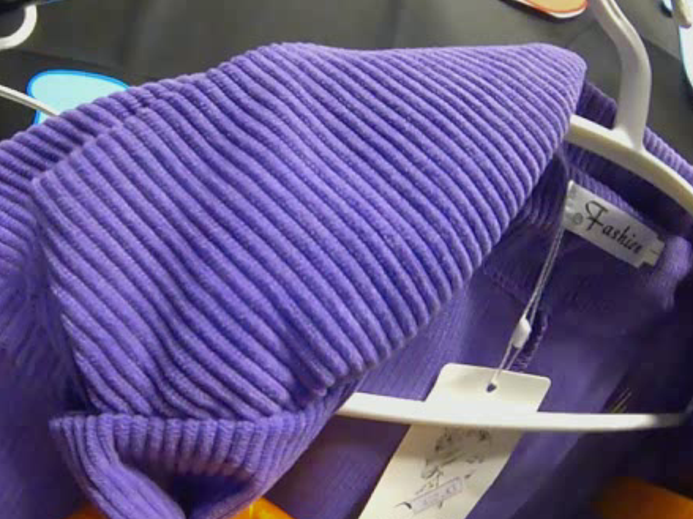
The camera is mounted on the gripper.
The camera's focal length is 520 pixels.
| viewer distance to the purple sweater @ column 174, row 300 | 7.4 cm |
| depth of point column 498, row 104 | 9.0 cm |
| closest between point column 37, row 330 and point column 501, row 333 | point column 37, row 330 |
